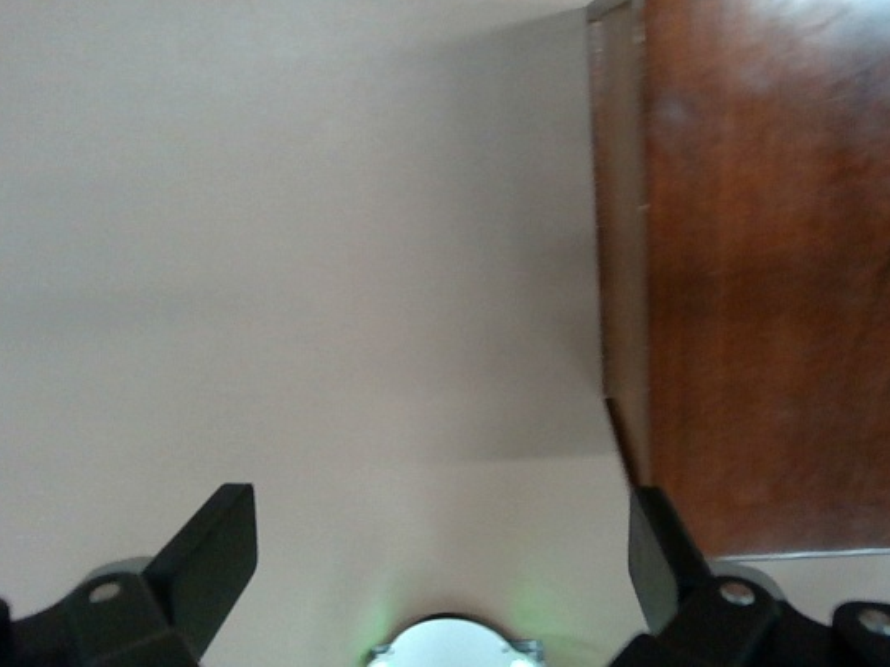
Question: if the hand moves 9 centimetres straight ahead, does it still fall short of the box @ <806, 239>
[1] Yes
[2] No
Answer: [1] Yes

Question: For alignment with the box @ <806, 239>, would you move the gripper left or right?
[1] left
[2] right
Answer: [2] right

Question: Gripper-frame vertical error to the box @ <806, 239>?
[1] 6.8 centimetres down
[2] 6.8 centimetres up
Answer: [2] 6.8 centimetres up

